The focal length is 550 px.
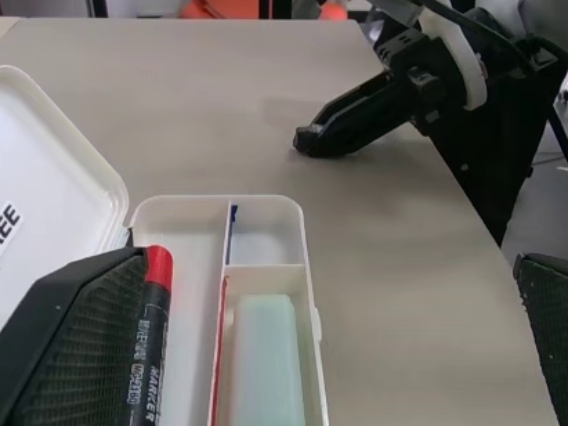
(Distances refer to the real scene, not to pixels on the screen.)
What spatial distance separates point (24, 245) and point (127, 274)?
0.392ft

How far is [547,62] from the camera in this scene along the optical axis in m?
0.32

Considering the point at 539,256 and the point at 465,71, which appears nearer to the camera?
the point at 539,256

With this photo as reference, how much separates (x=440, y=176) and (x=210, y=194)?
146mm

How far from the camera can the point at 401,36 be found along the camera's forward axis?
1.073ft

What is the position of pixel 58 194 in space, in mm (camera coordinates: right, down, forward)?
(-93, -8, 227)

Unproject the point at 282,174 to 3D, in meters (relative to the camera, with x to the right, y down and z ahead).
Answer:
(-0.001, -0.023, 0.335)

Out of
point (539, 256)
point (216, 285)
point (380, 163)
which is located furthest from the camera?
point (380, 163)

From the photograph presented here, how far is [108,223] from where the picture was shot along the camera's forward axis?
0.817 ft

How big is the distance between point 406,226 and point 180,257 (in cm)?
12.3

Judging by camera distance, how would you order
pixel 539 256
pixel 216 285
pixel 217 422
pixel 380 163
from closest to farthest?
pixel 539 256, pixel 217 422, pixel 216 285, pixel 380 163

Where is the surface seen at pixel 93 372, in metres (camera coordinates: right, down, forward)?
(-0.027, 0.022, 0.075)

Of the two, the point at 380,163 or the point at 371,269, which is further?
the point at 380,163

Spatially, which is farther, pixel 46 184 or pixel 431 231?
pixel 431 231

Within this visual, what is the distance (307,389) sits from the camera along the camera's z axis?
19.5 centimetres

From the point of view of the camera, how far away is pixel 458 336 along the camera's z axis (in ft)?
0.75

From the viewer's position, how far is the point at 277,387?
18.2 centimetres

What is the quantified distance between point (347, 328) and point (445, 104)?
159 millimetres

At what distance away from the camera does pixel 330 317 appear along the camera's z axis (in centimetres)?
23.5

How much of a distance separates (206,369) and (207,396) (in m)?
0.01

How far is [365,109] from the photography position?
333 mm

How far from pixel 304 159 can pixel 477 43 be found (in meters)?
0.12

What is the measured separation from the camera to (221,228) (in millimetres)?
283
